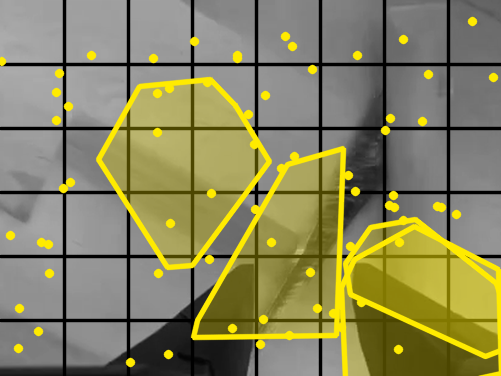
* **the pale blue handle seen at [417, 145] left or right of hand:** right
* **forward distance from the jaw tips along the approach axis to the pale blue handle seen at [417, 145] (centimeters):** 2
